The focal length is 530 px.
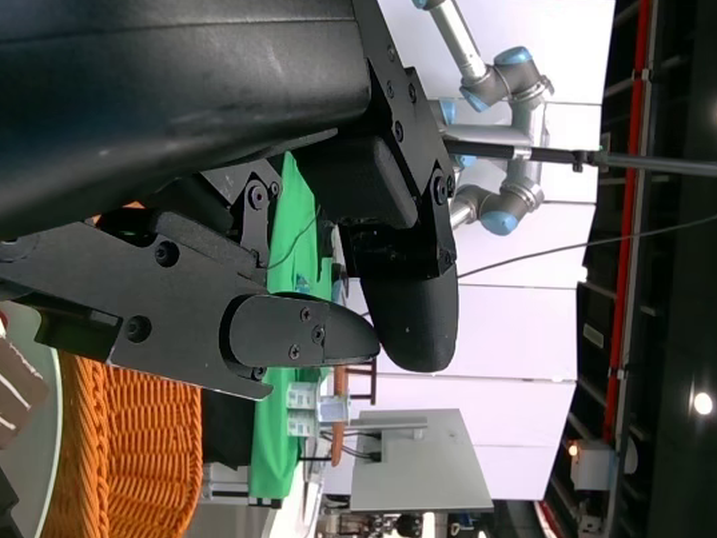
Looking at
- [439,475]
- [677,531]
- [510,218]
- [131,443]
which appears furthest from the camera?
[677,531]

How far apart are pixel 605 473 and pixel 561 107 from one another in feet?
13.73

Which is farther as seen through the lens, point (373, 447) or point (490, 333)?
point (490, 333)

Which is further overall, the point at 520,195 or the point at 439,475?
the point at 520,195

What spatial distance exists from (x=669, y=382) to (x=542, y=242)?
2747 millimetres

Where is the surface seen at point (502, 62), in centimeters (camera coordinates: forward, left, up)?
(169.0, -48.0, 68.8)

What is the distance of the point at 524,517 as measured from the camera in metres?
5.64

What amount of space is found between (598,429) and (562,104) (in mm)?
4369

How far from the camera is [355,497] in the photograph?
1.35 m

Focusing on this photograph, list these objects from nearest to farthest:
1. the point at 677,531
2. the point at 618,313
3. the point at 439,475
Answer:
1. the point at 439,475
2. the point at 677,531
3. the point at 618,313

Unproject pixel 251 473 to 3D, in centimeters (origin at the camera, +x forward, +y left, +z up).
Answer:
(97.8, 19.6, -37.6)

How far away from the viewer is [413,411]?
1710 mm

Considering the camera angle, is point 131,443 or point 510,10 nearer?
point 131,443

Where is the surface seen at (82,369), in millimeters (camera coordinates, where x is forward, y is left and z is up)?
(301, 156, -56)

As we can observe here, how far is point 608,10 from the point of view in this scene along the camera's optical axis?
73.86 inches

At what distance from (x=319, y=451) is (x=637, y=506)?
14.959 ft

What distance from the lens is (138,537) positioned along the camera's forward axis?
0.43 m

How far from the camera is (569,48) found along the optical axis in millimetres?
1943

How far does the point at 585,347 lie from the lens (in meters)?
5.67

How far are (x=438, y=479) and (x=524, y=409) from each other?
1.06 m

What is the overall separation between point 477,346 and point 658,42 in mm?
3615

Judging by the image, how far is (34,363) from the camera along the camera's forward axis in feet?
0.81

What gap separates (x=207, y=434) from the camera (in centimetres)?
96.8
